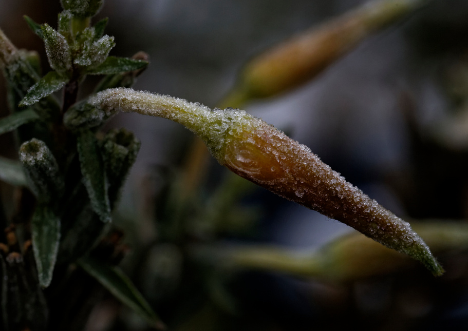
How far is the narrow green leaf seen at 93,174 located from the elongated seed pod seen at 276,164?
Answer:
Measured in 3D, the distance from the narrow green leaf seen at 93,174 to the elongated seed pod seen at 276,164 is 17 mm.
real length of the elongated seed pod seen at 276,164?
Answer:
The longest visible dimension of the elongated seed pod seen at 276,164 is 33 mm.
